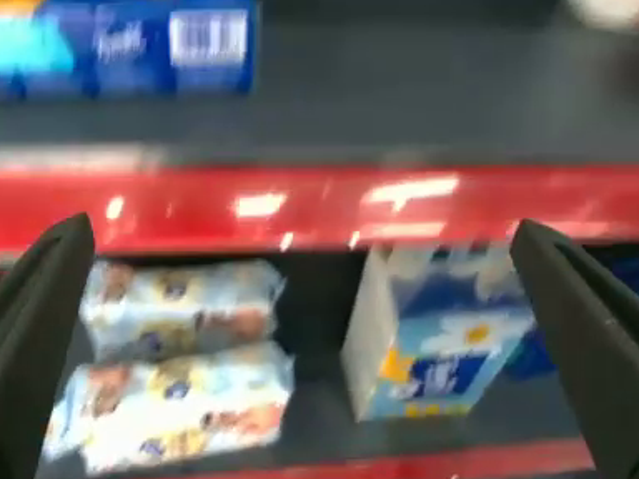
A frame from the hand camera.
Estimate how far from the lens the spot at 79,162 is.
25.2 cm or so.
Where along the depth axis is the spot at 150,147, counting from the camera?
About 26.5 cm from the camera.
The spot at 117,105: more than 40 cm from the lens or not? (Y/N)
N
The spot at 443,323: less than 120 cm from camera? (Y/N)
Y
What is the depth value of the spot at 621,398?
I'd say 9.3 cm.
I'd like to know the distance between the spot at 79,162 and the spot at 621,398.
About 23.6 cm.
